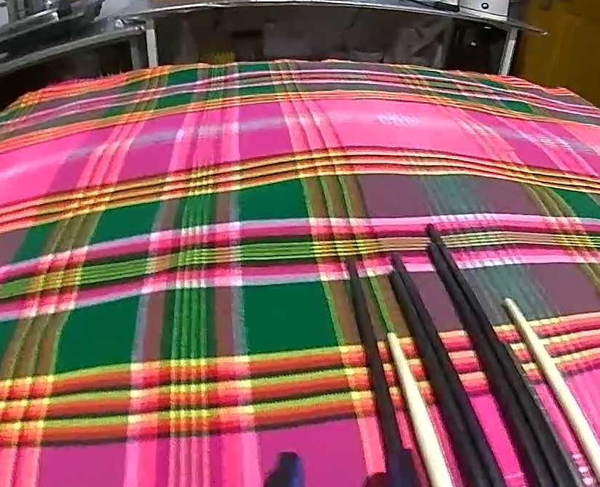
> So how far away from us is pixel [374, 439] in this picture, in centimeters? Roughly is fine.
About 13 centimeters.
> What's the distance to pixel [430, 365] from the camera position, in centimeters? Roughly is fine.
Somewhere near 15 centimeters.
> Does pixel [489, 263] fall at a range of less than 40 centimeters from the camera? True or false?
true
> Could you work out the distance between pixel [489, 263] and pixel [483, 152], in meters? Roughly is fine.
Somewhere around 0.13 meters.
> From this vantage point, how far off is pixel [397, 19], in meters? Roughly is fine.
1.36 meters or so.
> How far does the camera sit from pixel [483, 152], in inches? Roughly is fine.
The depth is 12 inches.
